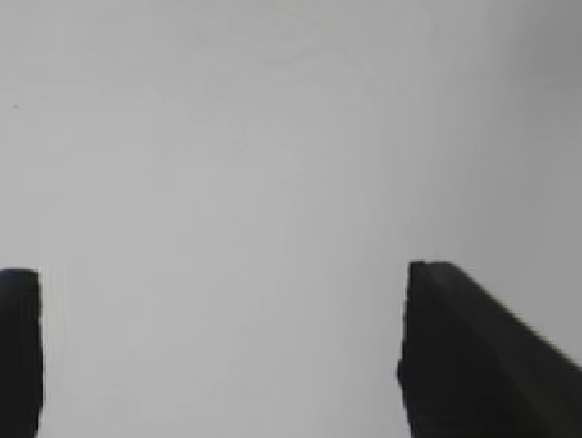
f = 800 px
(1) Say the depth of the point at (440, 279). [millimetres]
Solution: 113 mm.
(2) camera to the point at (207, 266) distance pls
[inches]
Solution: 10.1 in.
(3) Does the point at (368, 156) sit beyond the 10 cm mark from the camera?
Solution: Yes.
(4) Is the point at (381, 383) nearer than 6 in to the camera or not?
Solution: No.
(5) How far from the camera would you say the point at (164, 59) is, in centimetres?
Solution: 23.2 cm.
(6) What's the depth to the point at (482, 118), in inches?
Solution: 9.5 in.
